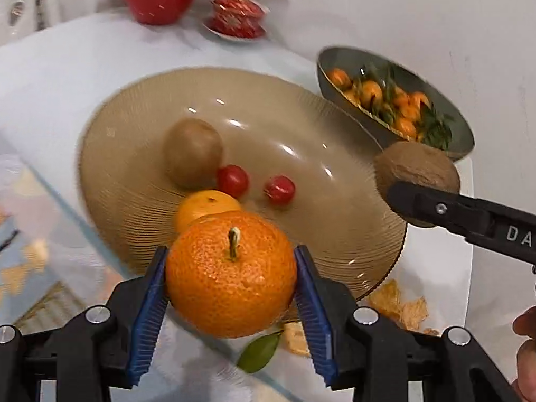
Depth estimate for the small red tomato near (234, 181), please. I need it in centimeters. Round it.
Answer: about 30 centimeters
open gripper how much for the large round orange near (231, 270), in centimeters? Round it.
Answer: about 4 centimeters
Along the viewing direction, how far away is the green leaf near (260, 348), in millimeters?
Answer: about 212 millimeters
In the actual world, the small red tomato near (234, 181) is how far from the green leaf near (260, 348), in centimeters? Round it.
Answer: about 15 centimeters
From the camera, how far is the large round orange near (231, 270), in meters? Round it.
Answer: about 0.09 meters
